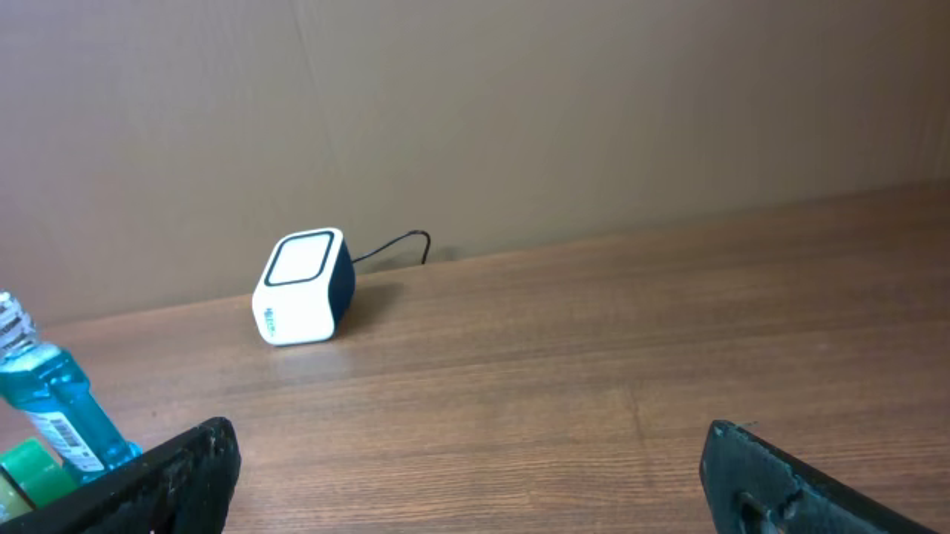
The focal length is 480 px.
### Suppose a camera move to centre the blue bottle located at [55, 404] is too small. Which side of centre will the blue bottle located at [55, 404] still be on, right or left?
left

### Viewed in portrait after a clockwise quarter-turn, does the scanner located at [305, 287] lie toward the top or bottom?
top

### Which of the scanner located at [305, 287] or the blue bottle located at [55, 404] could the wrist camera touch with a longer straight move?
the scanner

### Cutting away the image from the top down, is the blue bottle located at [55, 404] gone before the scanner located at [305, 287]?
no

### If the photo were flipped upside down, which of the scanner located at [305, 287] or the blue bottle located at [55, 404] would end up nearer the top edge?
the blue bottle

### In the camera image, which one lacks the other on its right side: the scanner located at [305, 287] or the blue bottle located at [55, 404]?
the scanner

